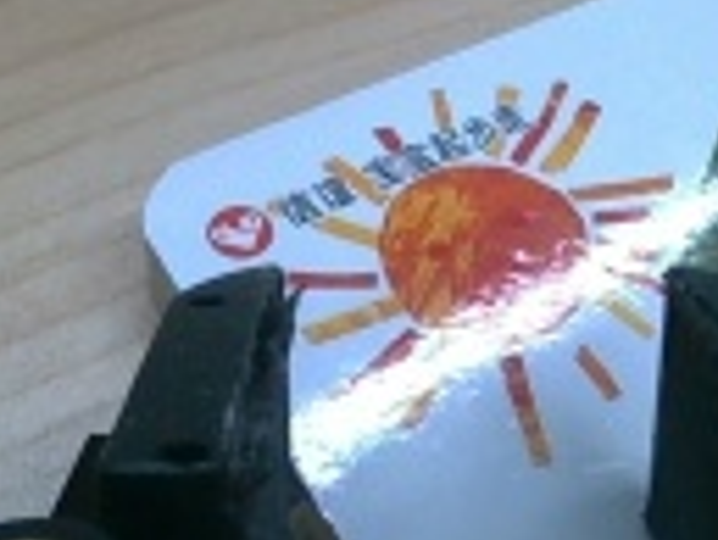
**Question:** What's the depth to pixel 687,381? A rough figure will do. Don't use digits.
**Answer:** Nine centimetres.

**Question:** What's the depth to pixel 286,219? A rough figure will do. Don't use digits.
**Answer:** Twelve centimetres.

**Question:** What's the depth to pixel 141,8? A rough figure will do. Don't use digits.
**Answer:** Sixteen centimetres.

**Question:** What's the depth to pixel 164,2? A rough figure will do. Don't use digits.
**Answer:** Sixteen centimetres.

